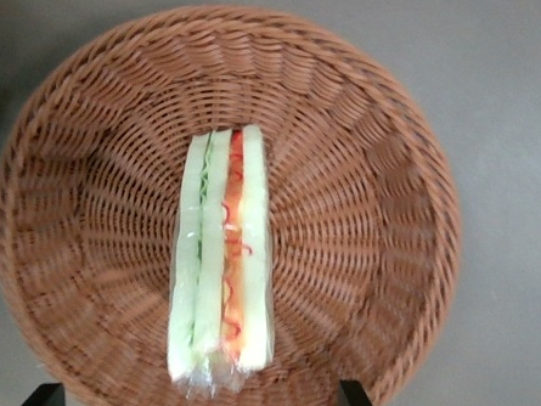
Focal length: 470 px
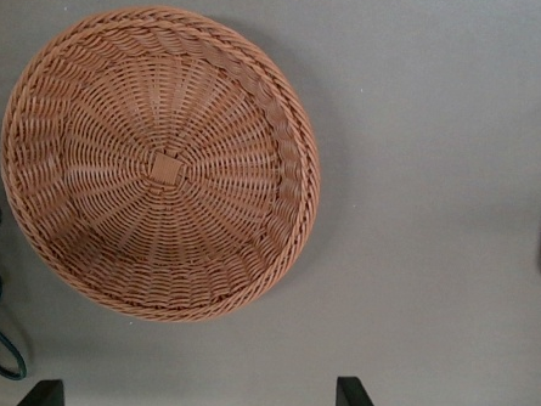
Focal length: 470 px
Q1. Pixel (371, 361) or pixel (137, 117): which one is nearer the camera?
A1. Pixel (137, 117) sits closer.

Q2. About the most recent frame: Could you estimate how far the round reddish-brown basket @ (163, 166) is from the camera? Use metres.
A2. Looks like 0.46 meters.

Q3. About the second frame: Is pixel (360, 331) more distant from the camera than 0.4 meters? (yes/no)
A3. Yes

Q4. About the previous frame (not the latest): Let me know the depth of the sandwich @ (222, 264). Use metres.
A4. It's roughly 0.25 meters from the lens.

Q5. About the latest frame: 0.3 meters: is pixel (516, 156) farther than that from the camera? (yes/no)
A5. Yes

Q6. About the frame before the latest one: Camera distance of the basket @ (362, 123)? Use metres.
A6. Approximately 0.30 meters.

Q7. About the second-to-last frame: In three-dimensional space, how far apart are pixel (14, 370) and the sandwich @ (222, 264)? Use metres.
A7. It comes to 0.24 meters.

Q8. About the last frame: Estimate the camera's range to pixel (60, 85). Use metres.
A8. Close to 0.42 meters.

